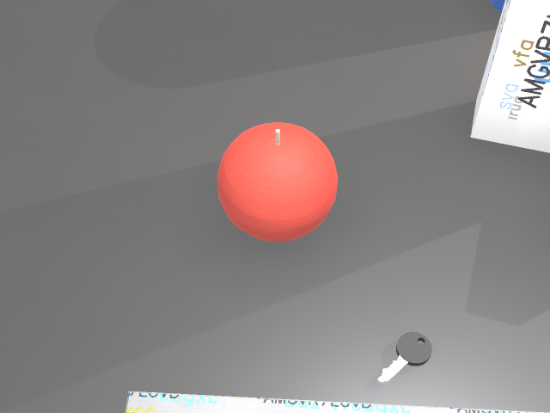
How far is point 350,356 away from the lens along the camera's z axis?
0.399m

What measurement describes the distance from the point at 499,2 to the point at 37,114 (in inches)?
13.74

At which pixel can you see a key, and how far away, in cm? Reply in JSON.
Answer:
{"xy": [408, 354], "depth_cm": 39.6}

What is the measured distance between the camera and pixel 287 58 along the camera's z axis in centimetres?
54.6

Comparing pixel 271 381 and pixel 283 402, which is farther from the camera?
pixel 271 381

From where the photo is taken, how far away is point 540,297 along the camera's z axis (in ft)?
1.386

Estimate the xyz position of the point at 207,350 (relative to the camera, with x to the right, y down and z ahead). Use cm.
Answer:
(-3.6, 7.6, 40.1)

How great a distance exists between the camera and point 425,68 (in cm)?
54.0

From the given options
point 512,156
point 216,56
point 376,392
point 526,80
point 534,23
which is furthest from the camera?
point 216,56

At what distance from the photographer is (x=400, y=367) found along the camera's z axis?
392 mm

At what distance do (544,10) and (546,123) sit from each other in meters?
0.083

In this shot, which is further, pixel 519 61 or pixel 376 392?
pixel 519 61

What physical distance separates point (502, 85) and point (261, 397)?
0.769 ft

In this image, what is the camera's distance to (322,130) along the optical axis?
0.502 metres

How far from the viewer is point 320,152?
1.356 ft

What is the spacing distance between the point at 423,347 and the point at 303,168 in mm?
113

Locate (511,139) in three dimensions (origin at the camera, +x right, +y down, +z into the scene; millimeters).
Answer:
(153, -43, 489)

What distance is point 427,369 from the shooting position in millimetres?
395
